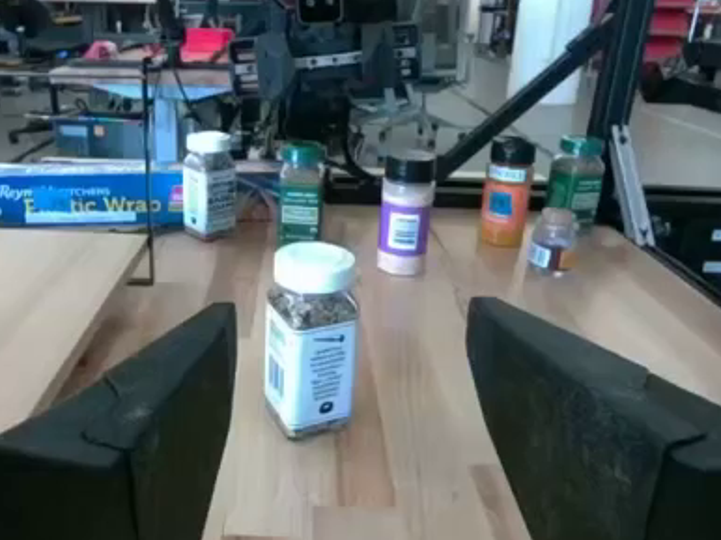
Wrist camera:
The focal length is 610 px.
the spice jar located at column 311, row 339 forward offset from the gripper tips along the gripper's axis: 187 mm
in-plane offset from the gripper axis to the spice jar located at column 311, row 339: left 1 mm, then down 116 mm
